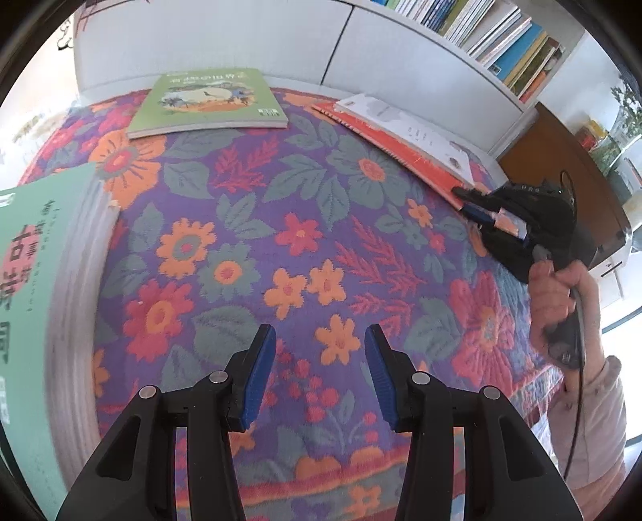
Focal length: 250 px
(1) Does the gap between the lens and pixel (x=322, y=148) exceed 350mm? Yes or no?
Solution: No
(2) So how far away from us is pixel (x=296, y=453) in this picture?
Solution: 108mm
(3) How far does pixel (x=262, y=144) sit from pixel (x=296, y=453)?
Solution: 241mm
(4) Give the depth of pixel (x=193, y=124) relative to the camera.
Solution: 183mm
